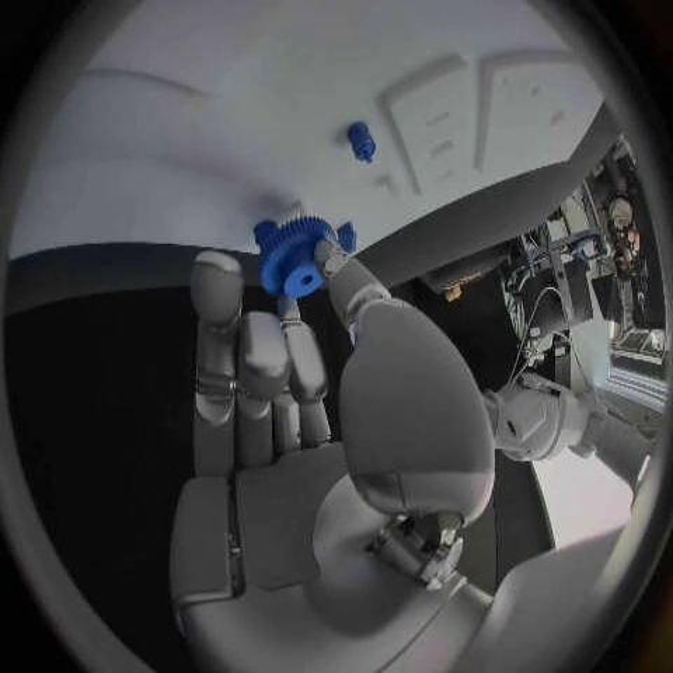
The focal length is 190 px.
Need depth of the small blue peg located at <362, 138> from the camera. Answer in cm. about 8.4 cm
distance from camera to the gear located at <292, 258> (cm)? about 12.3 cm
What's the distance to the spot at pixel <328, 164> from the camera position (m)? about 0.109 m
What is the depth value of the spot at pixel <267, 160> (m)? about 0.091 m
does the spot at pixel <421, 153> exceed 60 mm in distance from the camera yes
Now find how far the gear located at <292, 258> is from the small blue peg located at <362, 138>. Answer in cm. about 7.6 cm
